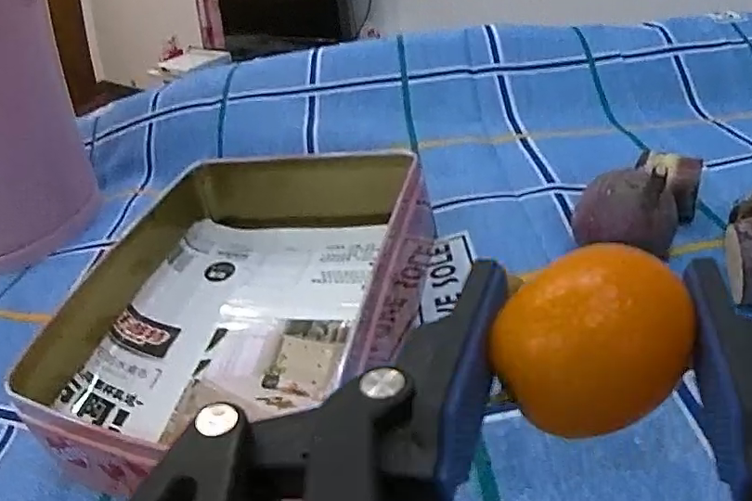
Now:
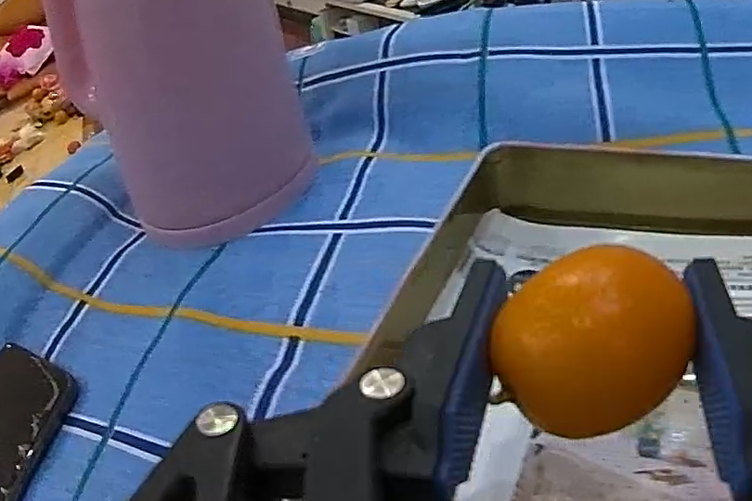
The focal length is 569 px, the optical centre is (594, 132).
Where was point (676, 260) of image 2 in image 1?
[333, 247]
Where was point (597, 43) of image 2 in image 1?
[314, 82]
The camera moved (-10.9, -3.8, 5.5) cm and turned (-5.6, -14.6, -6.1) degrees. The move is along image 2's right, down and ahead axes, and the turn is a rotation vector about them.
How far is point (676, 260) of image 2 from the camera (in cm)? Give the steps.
Match in image 1: (333, 247)
Lens distortion: too large to triangulate
Depth by eye ~ 25.9 cm
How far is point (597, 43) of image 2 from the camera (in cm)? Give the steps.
Match in image 1: (314, 82)
Lens distortion: too large to triangulate
Depth by eye ~ 40.0 cm
